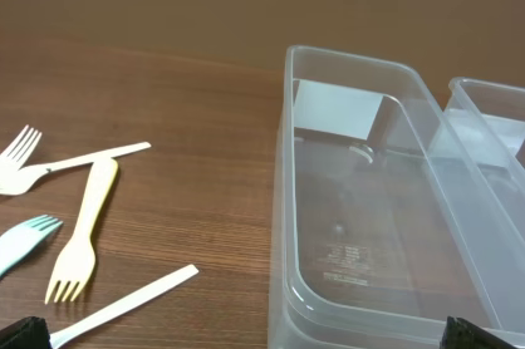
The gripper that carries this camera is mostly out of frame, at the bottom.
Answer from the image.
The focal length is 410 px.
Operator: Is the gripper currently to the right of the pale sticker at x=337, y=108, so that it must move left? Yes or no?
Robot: no
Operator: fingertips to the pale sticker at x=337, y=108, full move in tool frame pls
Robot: right 9.7 cm, then down 3.9 cm, then forward 36.4 cm
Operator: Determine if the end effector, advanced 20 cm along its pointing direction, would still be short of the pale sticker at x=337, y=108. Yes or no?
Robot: yes
